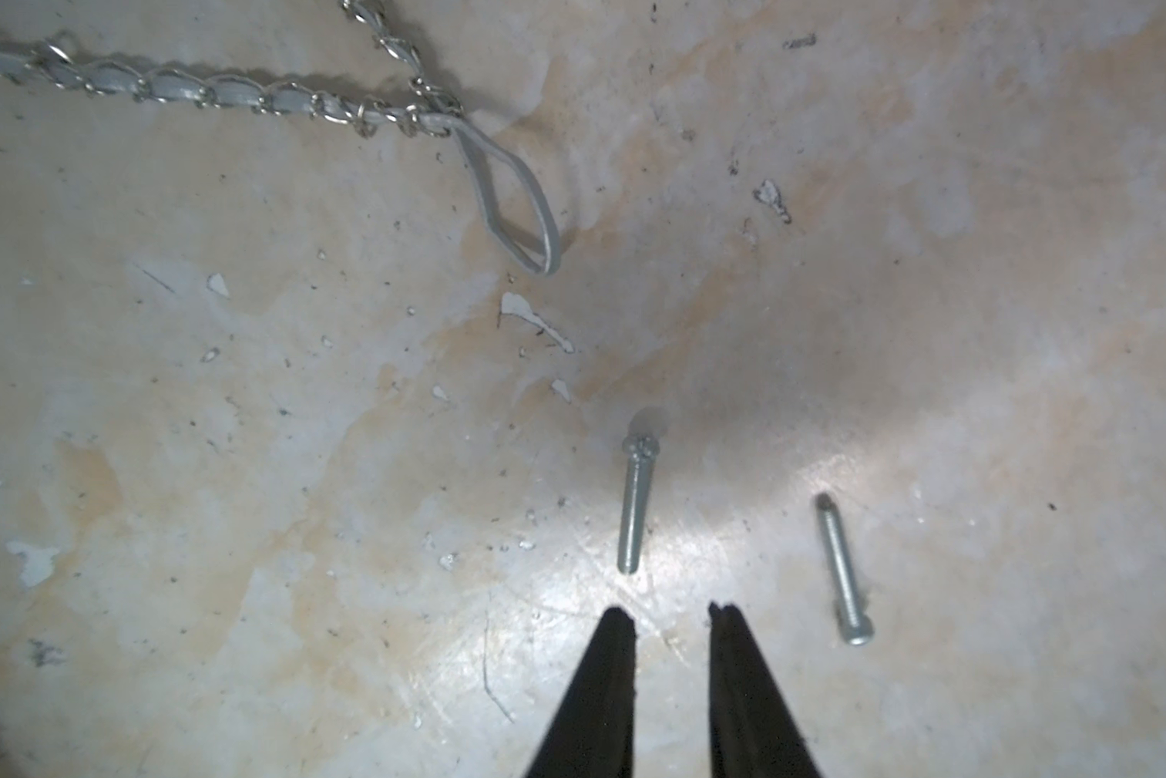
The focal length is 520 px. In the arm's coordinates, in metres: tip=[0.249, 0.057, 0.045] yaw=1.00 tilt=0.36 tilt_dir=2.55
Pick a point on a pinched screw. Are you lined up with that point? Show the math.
Pinched screw: at (858, 629)
Going straight down, the gripper lands at: (652, 535)
Error right in the picture ≈ 0.054 m
Error up in the picture ≈ -0.026 m
Picture right, in the arm's axes = (cos(yaw), sin(yaw)) = (cos(1.00), sin(1.00)) = (0.540, 0.841)
Picture up, in the arm's axes = (-sin(yaw), cos(yaw)) = (-0.841, 0.540)
Move = error right × picture right + error up × picture up = 0.054 × (0.540, 0.841) + (-0.026) × (-0.841, 0.540) = (0.051, 0.031) m
New position = tip + move = (0.249, 0.057) + (0.051, 0.031) = (0.300, 0.088) m
Length of the move = √(0.051² + 0.031²) = 0.060 m
Lined up (within 0.02 m)? 0.060 ≥ 0.02, so no
